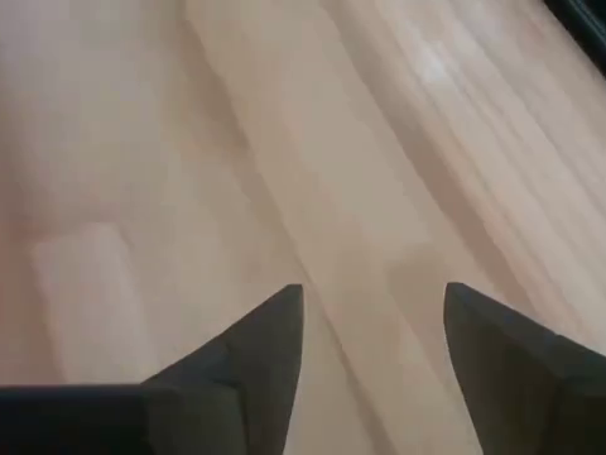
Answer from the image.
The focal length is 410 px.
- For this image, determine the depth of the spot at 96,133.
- Approximately 26.7 centimeters.
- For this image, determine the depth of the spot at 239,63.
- Approximately 31.3 centimeters.
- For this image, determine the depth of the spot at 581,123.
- Approximately 36.5 centimeters.
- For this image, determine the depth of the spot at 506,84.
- Approximately 36.7 centimeters.
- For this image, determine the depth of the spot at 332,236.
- Approximately 26.6 centimeters.
